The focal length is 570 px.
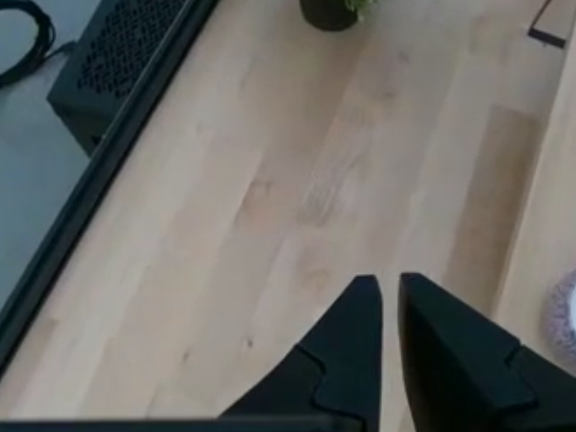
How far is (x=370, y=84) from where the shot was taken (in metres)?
0.554

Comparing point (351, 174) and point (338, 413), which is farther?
point (351, 174)

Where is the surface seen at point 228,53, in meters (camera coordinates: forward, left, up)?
(0.565, 0.058, 0.162)

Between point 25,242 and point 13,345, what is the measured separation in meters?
0.997

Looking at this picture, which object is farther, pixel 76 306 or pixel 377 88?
pixel 377 88

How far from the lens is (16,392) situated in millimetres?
451

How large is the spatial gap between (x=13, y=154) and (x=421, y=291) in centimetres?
153.7

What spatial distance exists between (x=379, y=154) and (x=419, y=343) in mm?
452

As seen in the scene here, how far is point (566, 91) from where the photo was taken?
14.94 inches

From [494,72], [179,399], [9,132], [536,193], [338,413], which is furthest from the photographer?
[9,132]

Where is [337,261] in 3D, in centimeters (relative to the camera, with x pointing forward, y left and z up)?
(49.1, -4.3, -3.9)

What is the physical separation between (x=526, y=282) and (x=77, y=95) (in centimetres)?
73.2

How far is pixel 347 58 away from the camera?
56.5 centimetres

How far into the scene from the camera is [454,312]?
8.5 centimetres

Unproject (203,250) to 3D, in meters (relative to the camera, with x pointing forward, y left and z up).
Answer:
(0.493, 0.071, -0.029)

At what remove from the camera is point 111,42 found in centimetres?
89.3

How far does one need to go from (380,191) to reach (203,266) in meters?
0.170

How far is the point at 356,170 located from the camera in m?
0.521

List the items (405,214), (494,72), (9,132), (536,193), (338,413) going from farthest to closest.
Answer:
(9,132), (494,72), (405,214), (536,193), (338,413)

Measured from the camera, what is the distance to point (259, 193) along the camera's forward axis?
1.680ft

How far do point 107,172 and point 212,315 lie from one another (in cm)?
15.7

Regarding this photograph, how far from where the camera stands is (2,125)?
4.864 ft

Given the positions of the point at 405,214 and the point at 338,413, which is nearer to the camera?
the point at 338,413
